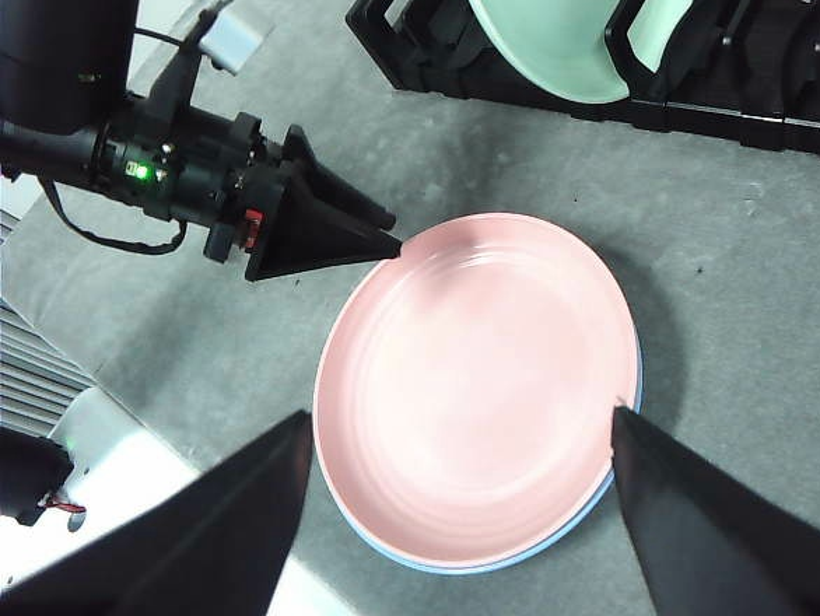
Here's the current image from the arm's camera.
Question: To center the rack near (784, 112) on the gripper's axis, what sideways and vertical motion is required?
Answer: It's 17.9 cm to the right and 3.1 cm up.

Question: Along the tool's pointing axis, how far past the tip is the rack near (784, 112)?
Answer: Estimated 25.4 cm.

